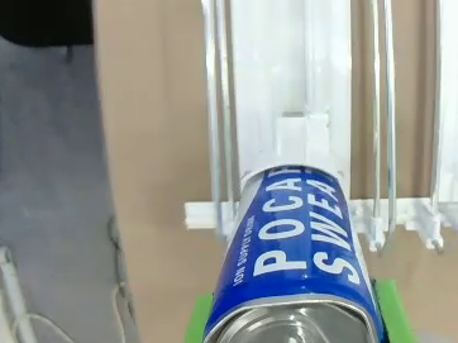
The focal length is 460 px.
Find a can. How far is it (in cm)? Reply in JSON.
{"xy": [295, 341], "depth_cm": 10.8}
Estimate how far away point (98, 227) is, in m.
1.29
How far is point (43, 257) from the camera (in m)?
1.33
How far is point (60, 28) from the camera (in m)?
0.72
